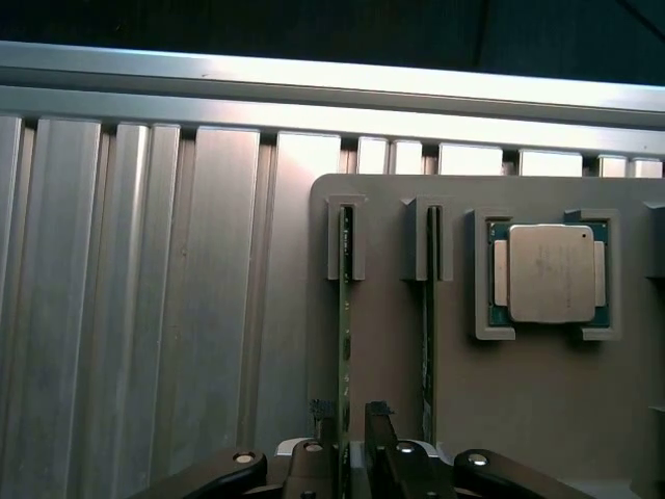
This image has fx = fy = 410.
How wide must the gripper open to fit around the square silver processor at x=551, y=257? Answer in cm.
3.8 cm

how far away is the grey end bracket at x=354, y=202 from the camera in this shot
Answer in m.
0.170 m

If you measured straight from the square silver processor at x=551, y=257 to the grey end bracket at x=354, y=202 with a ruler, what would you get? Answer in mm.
89 mm

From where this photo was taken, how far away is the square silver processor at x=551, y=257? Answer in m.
0.176 m

